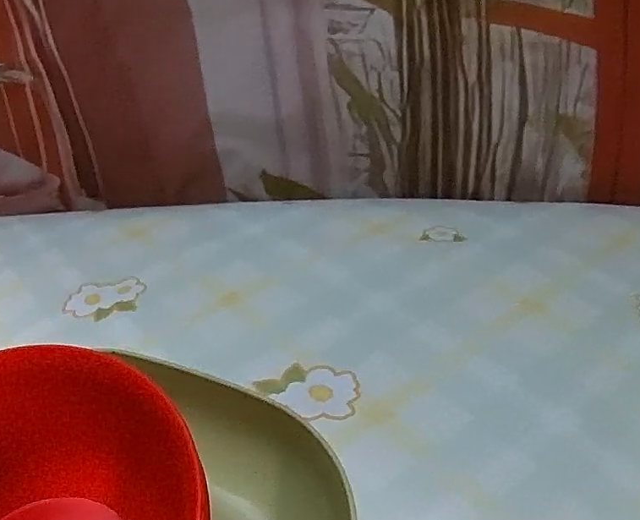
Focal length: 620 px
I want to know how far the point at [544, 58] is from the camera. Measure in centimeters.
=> 40.5 centimeters
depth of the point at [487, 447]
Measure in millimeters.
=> 235 millimeters
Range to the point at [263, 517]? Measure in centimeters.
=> 18.4 centimeters
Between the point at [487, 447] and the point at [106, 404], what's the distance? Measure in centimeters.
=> 15.0 centimeters
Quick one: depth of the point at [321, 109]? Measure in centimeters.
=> 46.0 centimeters
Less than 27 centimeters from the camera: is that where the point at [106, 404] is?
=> yes
